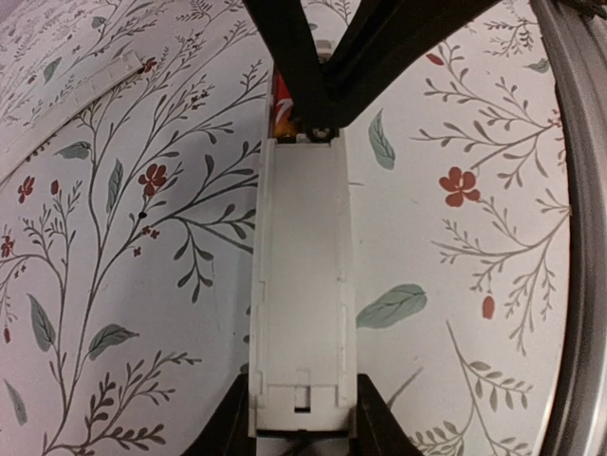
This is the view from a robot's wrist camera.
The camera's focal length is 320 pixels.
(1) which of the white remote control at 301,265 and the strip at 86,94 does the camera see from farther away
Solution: strip
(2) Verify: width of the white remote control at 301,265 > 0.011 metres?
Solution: Yep.
